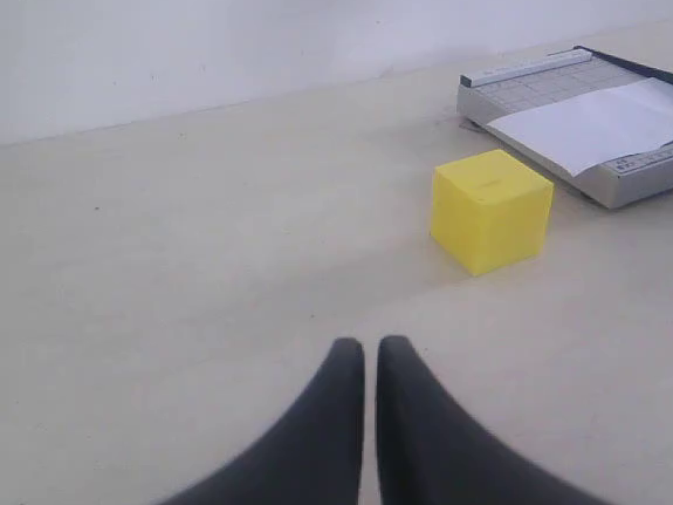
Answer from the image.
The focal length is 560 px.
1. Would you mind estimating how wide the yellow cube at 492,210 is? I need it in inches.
3.6 inches
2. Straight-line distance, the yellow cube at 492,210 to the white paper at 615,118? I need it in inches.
8.8 inches
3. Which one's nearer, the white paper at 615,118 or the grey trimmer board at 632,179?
the grey trimmer board
